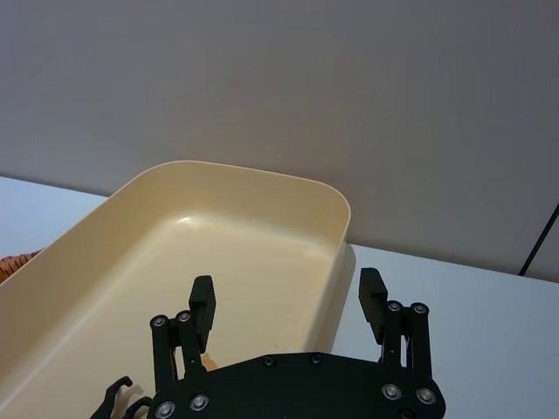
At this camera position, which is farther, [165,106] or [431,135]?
[165,106]

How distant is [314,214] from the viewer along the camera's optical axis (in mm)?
369

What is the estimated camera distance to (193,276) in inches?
14.63

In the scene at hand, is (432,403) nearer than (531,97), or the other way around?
(432,403)

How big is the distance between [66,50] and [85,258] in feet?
0.733

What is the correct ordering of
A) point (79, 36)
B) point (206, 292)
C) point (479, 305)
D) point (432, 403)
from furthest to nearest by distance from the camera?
point (79, 36) > point (479, 305) > point (206, 292) > point (432, 403)

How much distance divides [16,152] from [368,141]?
516 mm

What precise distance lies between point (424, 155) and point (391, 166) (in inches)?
1.23

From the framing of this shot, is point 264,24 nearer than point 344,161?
Yes

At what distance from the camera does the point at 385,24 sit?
0.835 ft

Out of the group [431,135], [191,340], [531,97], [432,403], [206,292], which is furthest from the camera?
[431,135]

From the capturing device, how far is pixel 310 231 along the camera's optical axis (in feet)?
1.260

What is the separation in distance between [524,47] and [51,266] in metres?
0.425

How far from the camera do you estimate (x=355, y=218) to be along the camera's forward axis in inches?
14.96

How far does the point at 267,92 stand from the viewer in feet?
1.047

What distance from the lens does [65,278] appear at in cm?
32.7

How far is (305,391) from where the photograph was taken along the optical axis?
0.336ft

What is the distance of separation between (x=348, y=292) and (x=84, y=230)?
10.58 inches

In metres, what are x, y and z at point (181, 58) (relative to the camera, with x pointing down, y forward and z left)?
(-0.145, 0.326, 0.096)

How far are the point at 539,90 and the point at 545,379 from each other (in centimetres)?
22.6

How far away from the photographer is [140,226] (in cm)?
40.0

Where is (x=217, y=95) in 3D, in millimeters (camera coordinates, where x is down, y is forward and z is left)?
(-113, 339, 64)

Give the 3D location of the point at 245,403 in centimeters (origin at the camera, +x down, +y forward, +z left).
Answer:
(5.7, 9.9, 1.0)
